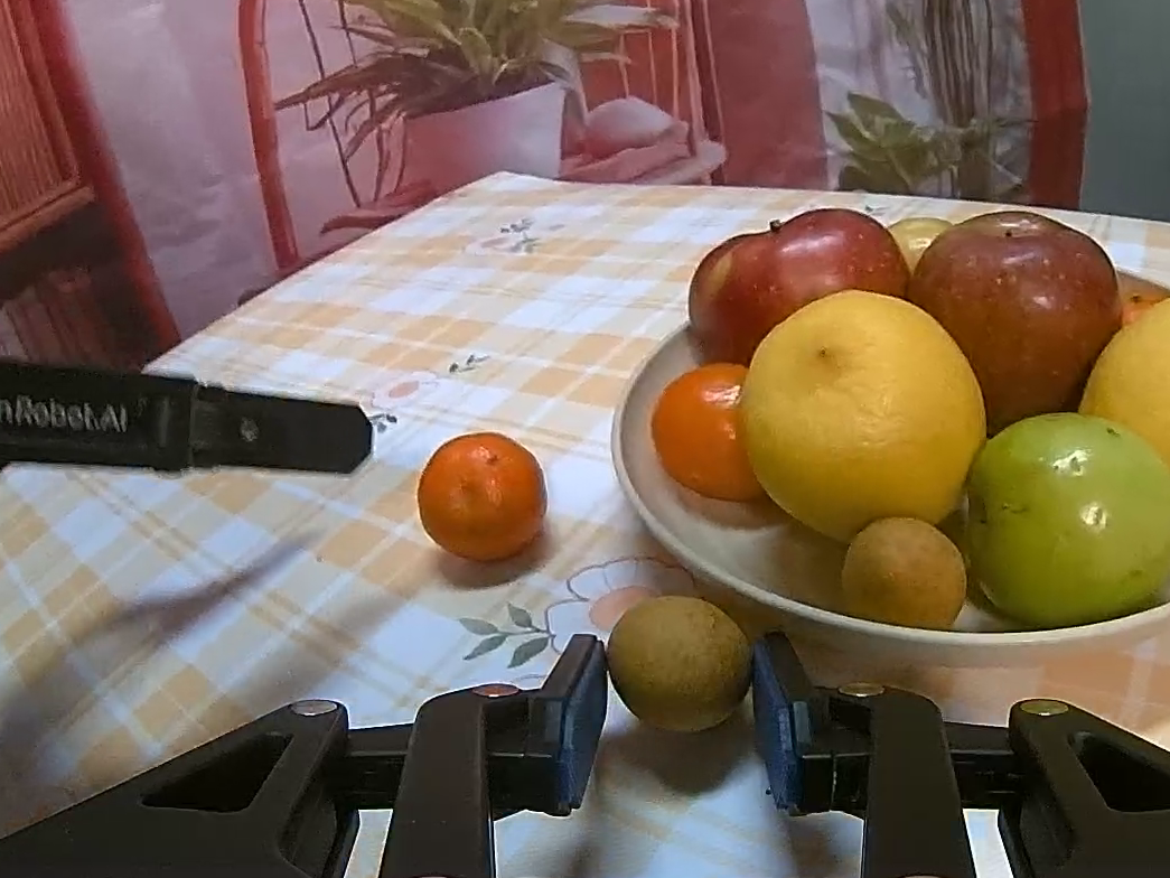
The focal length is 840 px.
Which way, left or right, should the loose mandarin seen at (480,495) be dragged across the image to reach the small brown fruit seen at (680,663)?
right
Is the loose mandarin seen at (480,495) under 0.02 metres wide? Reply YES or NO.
NO
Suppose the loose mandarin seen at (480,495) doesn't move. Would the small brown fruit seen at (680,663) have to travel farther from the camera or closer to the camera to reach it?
farther
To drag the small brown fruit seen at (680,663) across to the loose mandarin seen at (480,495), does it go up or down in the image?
up
